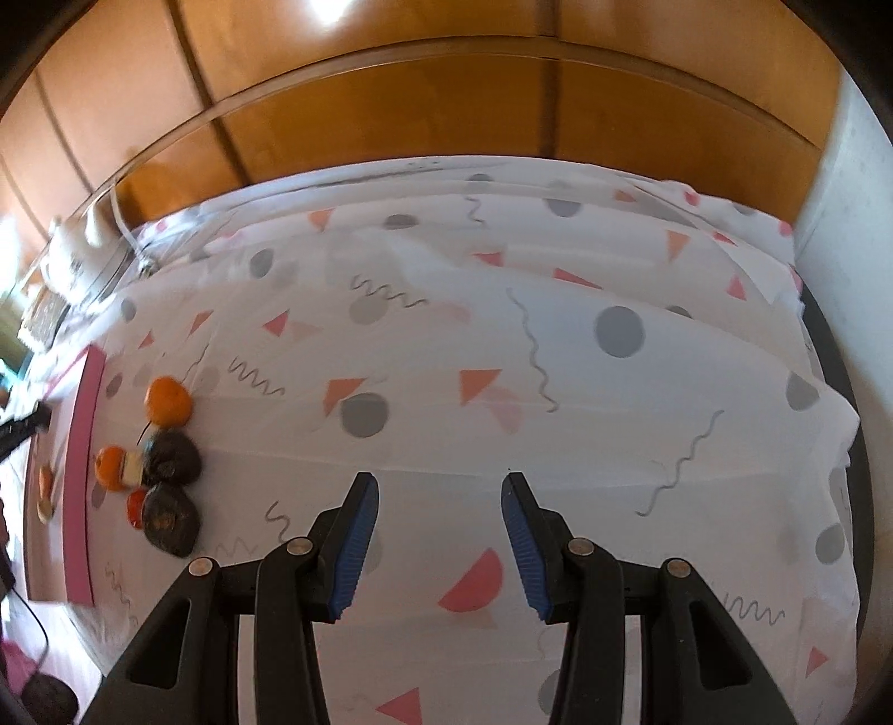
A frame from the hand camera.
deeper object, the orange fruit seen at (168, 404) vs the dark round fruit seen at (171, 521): The orange fruit.
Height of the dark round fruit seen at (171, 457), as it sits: 0.04 m.
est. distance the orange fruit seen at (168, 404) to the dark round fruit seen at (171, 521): 0.09 m.
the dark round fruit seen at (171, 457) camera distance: 0.17 m.
